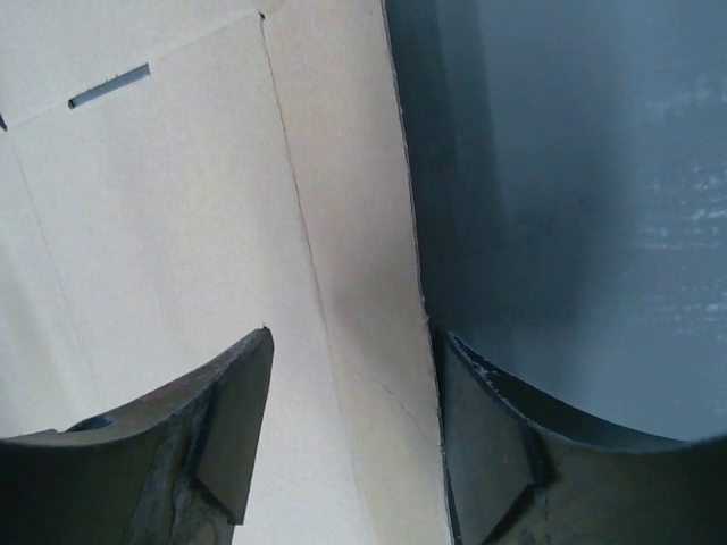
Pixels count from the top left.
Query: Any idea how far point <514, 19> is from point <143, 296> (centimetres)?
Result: 19.6 cm.
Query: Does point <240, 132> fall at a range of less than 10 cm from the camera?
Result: No.
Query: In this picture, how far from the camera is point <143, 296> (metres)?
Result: 0.219 m.
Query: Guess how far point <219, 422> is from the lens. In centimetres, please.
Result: 9.1 cm.
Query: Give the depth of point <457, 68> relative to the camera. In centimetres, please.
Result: 12.8 cm.
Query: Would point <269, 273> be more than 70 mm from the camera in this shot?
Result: Yes.
